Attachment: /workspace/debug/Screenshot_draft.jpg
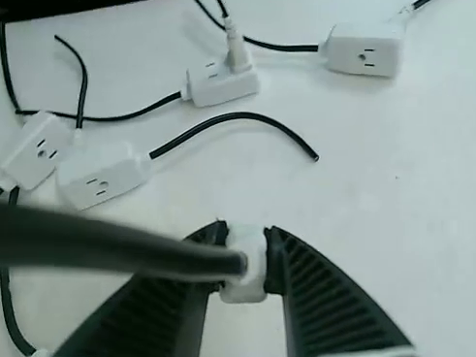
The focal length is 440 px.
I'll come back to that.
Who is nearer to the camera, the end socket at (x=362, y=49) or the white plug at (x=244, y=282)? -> white plug
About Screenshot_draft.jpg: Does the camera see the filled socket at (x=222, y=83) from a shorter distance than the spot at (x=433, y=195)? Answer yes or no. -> No
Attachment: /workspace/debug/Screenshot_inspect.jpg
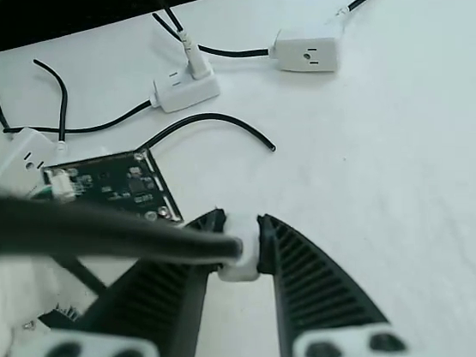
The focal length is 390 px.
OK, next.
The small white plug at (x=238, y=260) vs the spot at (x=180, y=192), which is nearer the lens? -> small white plug at (x=238, y=260)
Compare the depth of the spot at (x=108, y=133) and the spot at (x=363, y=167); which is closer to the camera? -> spot at (x=363, y=167)
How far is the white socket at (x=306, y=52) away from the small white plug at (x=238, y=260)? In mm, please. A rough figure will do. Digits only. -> 191
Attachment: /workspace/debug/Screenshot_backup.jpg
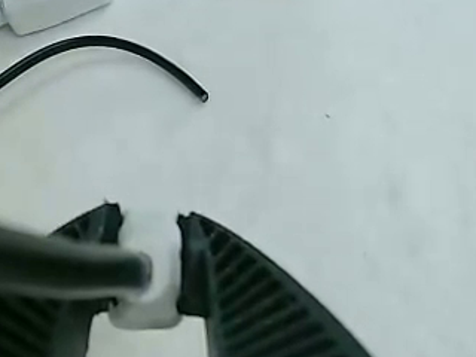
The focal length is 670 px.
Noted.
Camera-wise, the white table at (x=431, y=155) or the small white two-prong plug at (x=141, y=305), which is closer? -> small white two-prong plug
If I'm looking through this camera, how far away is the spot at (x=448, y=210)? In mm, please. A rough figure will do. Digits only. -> 227
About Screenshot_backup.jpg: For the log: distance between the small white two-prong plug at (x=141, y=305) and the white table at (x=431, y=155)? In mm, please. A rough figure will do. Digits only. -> 145
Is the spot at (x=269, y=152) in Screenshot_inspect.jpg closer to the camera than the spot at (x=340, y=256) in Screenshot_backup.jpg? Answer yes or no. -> No
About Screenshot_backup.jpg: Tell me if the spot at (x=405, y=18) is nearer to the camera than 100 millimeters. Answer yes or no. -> No
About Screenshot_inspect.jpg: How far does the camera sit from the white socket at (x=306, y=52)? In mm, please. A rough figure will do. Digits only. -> 266
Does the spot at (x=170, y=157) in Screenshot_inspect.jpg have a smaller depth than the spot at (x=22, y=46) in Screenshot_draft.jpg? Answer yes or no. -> Yes
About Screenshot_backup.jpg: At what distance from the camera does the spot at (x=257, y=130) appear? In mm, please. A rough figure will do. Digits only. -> 250
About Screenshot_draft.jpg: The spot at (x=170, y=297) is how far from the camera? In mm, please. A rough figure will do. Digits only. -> 99
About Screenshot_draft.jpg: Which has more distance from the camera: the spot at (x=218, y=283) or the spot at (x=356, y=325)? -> spot at (x=218, y=283)
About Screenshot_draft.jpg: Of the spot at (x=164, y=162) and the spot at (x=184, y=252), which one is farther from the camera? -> spot at (x=164, y=162)
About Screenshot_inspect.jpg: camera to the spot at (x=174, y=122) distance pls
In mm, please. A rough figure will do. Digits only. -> 292
